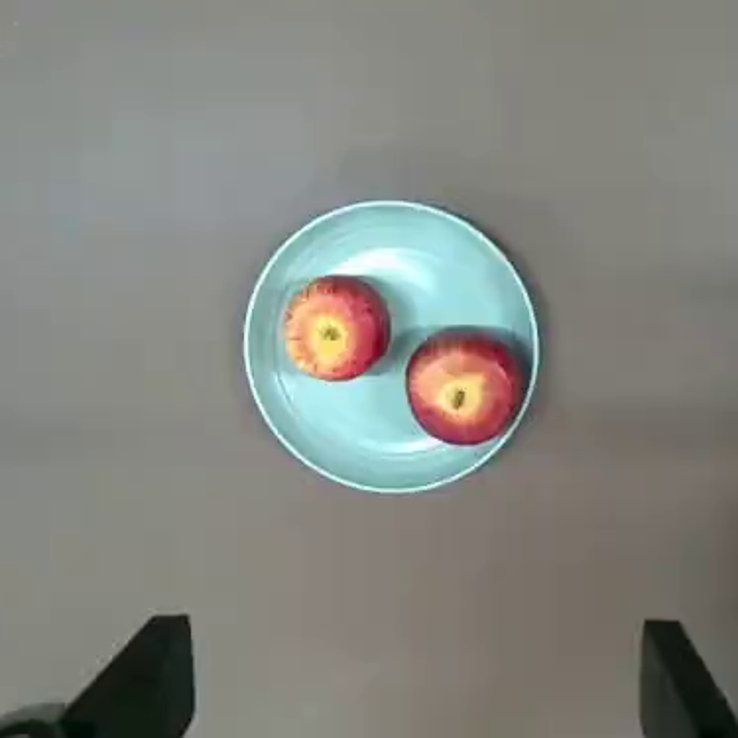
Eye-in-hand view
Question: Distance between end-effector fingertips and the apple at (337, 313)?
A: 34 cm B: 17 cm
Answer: A

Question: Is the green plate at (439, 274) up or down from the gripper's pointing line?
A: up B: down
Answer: A

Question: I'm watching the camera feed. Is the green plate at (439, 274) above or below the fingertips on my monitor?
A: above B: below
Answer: A

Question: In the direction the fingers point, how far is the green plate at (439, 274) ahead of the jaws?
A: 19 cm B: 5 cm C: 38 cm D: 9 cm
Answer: C

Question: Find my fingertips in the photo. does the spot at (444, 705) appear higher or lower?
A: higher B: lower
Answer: B

